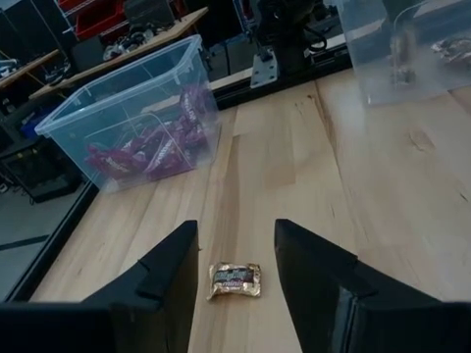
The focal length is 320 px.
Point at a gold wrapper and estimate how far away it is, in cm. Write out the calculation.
Position in the image: (235, 278)
Edge pixels: (211, 281), (259, 281)
Size in pixels = 259 - 211 = 48 px
Actual size ~ 4.3 cm
Depth = focal length * actual size / size in pixels = 320 * 4.3 / 48 = 28.7 cm
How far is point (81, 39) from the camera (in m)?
3.320
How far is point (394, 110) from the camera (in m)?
0.387
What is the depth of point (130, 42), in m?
2.480
